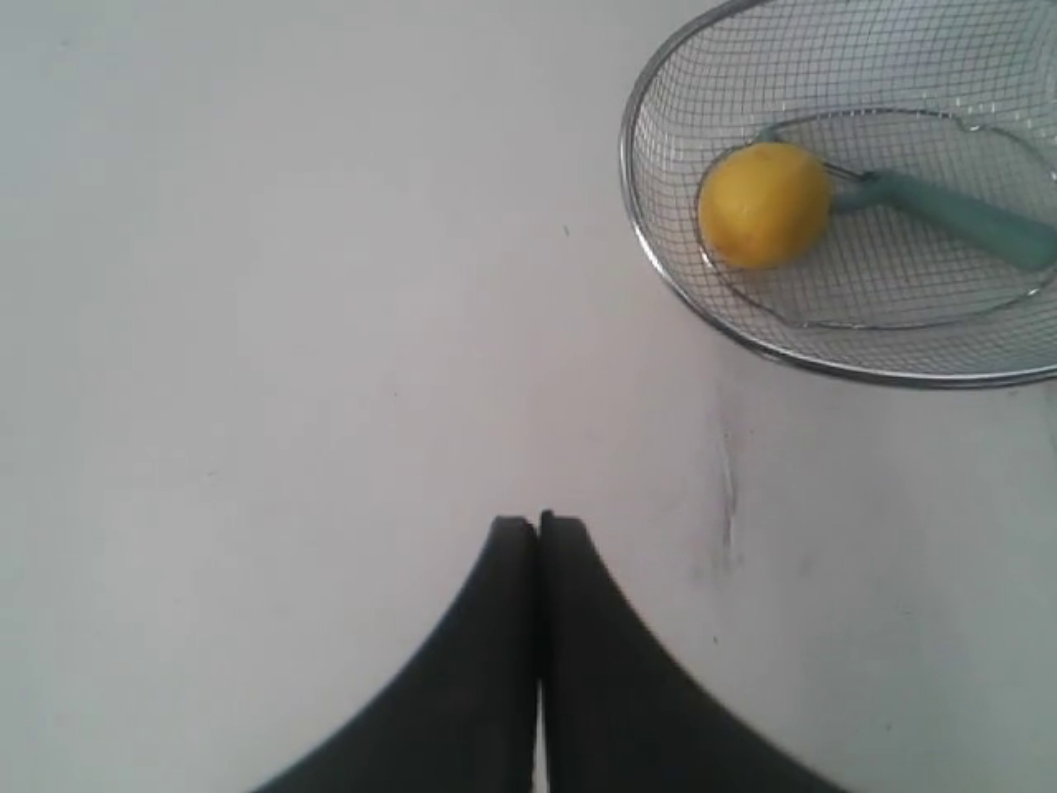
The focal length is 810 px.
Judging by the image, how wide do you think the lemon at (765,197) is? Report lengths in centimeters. 5.7 cm wide.
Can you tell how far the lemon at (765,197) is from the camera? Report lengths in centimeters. I'd say 36.0 cm.
